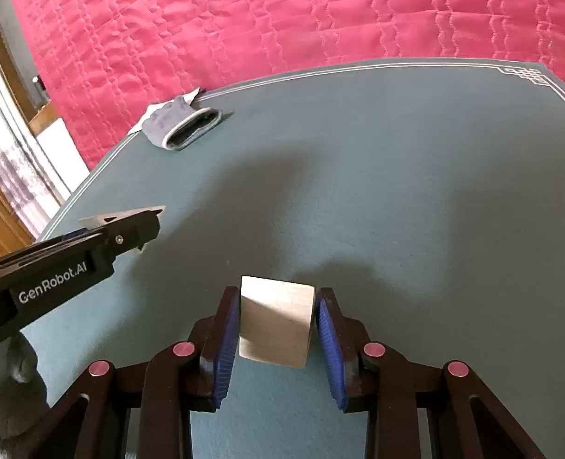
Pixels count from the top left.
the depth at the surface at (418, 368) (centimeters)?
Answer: 7.1 cm
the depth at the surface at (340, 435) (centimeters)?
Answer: 9.8 cm
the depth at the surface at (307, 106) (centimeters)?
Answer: 31.7 cm
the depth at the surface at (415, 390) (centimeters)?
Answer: 6.3 cm
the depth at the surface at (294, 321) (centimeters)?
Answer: 11.0 cm
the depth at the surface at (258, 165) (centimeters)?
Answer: 25.7 cm
